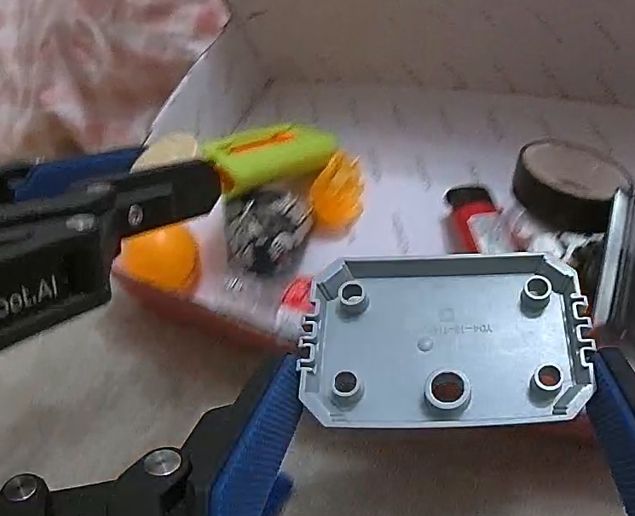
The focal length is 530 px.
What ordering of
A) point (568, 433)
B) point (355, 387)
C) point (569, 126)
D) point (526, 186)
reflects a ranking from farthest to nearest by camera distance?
point (569, 126), point (526, 186), point (568, 433), point (355, 387)

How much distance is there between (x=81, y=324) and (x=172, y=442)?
0.349 feet

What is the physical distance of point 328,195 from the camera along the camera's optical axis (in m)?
0.240

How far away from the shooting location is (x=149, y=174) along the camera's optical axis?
0.147 m

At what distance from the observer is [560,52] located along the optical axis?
0.210 meters

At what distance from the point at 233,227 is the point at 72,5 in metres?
0.245

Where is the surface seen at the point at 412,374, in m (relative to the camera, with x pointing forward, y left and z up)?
(0.117, -0.021, -0.027)

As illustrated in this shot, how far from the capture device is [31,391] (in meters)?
0.253

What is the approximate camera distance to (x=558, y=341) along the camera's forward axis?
112 mm

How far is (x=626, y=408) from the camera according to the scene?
8.3 centimetres

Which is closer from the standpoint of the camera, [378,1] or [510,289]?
[510,289]

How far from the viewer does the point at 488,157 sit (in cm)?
23.0

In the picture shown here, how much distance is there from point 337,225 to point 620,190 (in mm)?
128

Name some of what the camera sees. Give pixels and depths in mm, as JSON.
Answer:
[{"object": "grey plastic plate", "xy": [447, 344], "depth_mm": 119}, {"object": "jar", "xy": [268, 229], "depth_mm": 217}]

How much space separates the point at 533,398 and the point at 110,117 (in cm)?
36.5

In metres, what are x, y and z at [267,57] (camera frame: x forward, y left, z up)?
(0.309, 0.035, 0.122)

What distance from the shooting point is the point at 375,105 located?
10.92 inches

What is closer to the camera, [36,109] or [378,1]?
[378,1]
